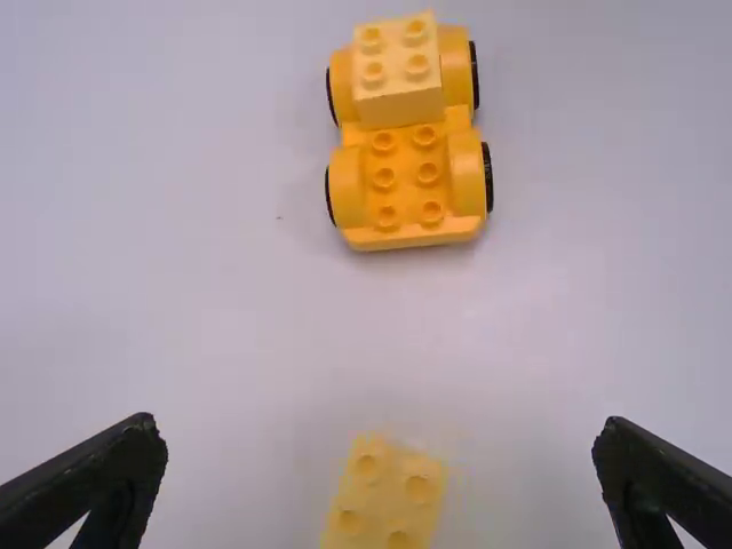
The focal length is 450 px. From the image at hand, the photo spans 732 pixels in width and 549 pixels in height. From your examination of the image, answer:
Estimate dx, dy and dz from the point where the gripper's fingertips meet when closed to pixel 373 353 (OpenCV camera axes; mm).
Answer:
(-1, -6, 75)

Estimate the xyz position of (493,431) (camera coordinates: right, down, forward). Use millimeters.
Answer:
(41, 53, 154)

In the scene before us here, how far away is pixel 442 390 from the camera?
162 mm

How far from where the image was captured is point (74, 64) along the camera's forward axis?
251mm

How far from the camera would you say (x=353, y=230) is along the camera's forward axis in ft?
0.540

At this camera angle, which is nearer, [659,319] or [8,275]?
[659,319]

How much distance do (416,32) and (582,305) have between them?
0.388 ft

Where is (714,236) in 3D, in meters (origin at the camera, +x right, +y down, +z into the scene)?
(0.122, -0.015, 0.160)

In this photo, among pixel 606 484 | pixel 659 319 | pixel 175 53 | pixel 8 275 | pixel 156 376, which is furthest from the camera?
pixel 175 53

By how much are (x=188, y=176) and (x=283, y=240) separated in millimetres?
62

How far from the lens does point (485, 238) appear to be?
6.90 inches

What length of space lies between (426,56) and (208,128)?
118 mm

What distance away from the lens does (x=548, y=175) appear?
0.178m

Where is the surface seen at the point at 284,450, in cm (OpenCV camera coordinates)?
(-3.4, 6.4, 16.6)

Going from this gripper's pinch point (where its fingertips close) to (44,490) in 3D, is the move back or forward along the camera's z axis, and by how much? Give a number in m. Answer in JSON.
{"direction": "back", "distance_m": 0.032}

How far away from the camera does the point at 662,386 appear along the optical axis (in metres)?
0.149

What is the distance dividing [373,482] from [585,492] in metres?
0.069

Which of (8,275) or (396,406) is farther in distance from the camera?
(8,275)

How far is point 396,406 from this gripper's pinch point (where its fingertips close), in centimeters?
6.9

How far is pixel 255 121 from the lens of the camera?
21.4 cm

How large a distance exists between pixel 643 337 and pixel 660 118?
90 millimetres

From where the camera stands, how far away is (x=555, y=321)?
0.161 m

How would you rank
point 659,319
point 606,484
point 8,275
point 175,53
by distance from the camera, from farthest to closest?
point 175,53 → point 8,275 → point 659,319 → point 606,484

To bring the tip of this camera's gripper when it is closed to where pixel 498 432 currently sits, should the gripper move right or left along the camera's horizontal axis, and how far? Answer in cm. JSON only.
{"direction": "right", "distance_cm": 4.2}

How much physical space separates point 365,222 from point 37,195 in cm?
18.4

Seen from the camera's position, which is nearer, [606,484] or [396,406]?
[606,484]

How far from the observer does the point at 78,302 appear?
0.203m
